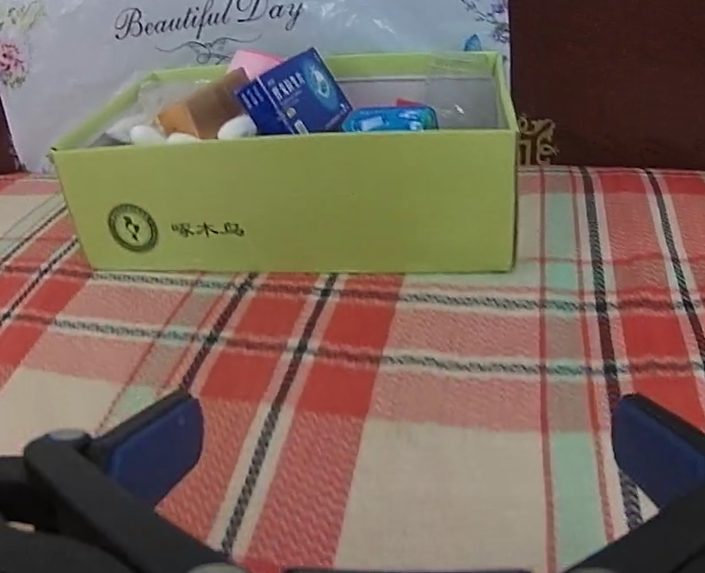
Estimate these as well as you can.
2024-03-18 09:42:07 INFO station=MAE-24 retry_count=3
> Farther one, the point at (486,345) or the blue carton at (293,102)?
The blue carton at (293,102)
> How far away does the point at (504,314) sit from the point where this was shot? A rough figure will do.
33 cm
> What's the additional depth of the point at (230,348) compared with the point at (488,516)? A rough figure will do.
10 cm
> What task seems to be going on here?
Possibly picking items from or placing them in a box
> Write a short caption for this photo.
Gripper facing an open box of small items
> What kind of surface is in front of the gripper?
It is a surface covered with a plaid cloth in red, cream, black and pale green.
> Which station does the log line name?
The log line names station MAE-24.
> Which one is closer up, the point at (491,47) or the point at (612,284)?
The point at (612,284)
